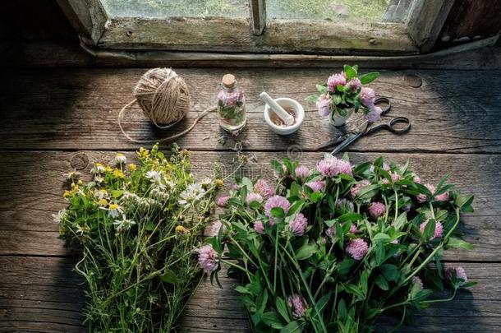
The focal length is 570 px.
The estimated depth of the ball of twine @ (162, 102) from the camera is 0.807 meters.
The estimated depth of the glass bottle with cork @ (231, 105) from the camera is 0.802 meters.
The estimated depth of the scissors @ (370, 129) from the camera is 0.841 meters.
The estimated depth of the scissors handle @ (392, 126) from the camera is 0.849 meters.
